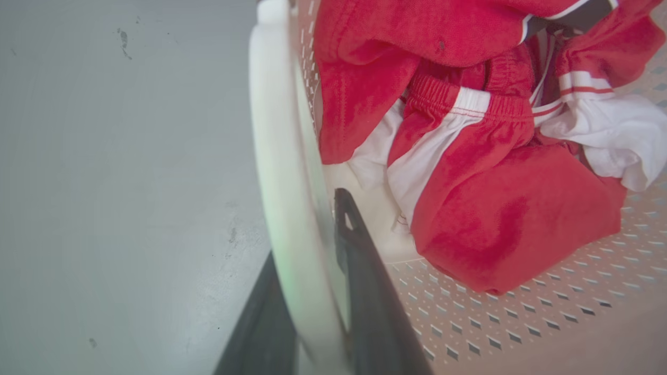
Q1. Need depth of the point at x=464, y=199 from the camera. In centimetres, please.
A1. The depth is 21.3 centimetres.

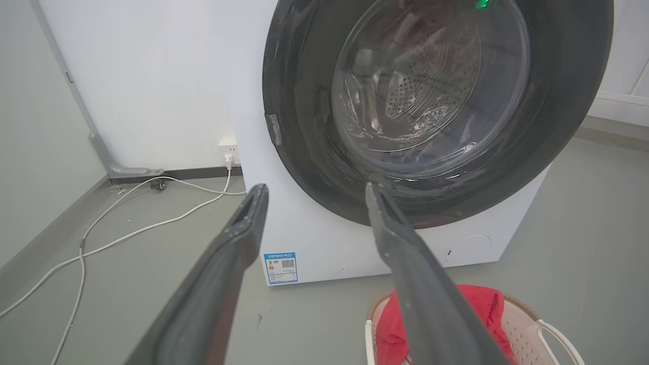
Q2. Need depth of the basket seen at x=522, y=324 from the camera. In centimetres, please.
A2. The depth is 42.5 centimetres.

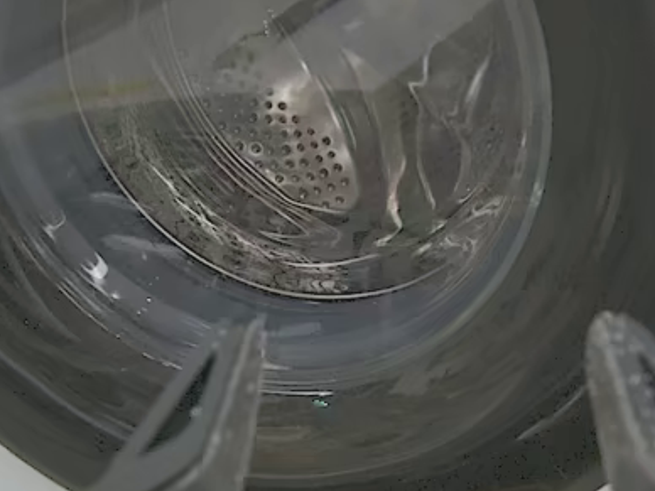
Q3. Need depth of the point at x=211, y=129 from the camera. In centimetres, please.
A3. The depth is 47.9 centimetres.

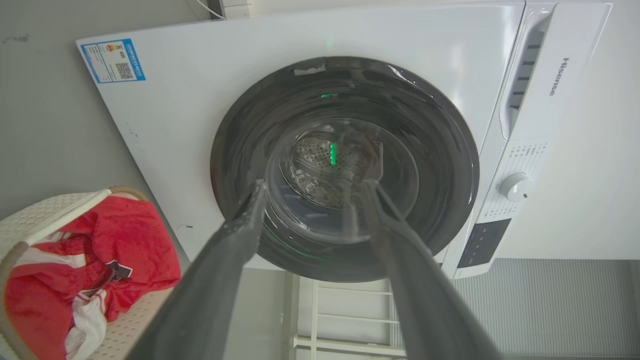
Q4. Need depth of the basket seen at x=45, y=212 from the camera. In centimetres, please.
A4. The depth is 29.6 centimetres.

